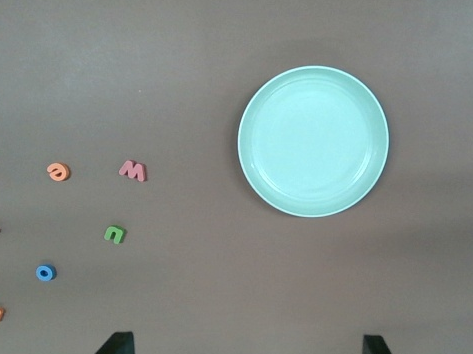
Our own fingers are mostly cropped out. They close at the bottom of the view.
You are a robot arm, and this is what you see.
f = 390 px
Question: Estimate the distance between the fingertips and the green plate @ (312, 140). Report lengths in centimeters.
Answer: 39.8 cm

